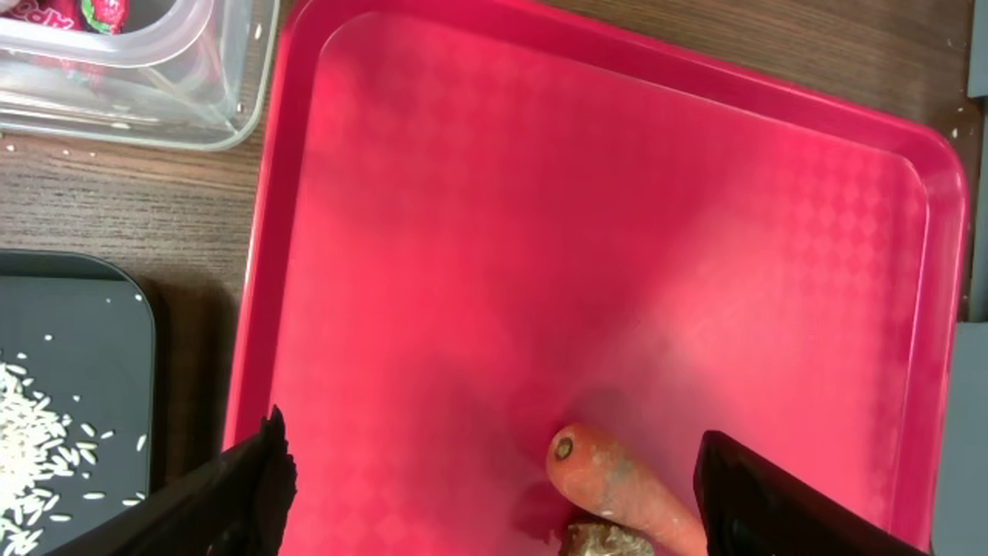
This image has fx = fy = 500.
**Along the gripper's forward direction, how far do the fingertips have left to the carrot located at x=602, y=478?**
approx. 0.092m

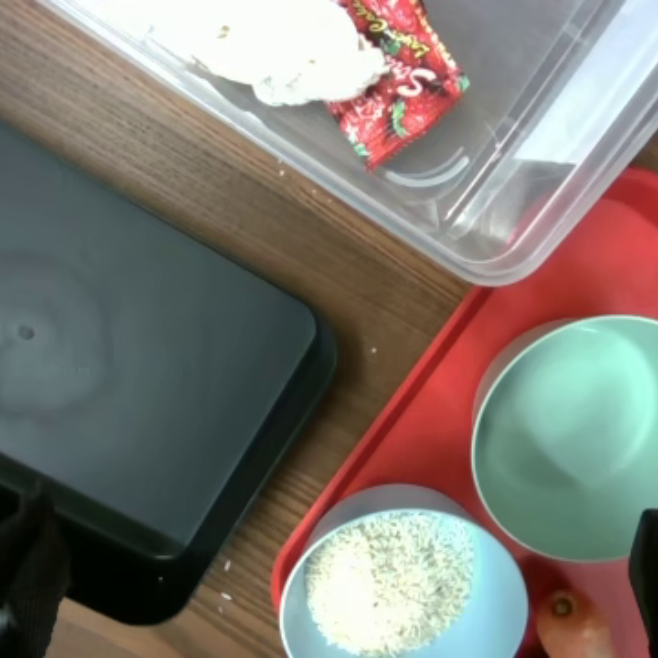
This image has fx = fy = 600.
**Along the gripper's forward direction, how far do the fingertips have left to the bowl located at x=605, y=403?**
approx. 0.191m

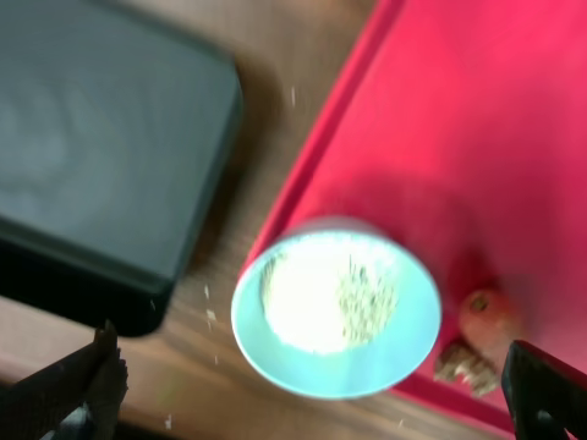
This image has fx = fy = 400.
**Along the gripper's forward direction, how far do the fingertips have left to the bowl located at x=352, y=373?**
approx. 0.126m

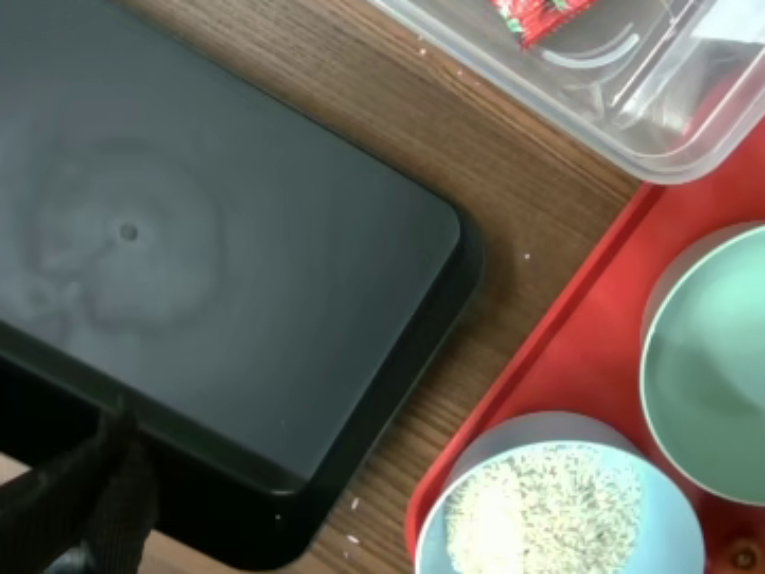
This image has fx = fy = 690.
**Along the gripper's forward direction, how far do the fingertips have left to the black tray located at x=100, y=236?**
approx. 0.193m

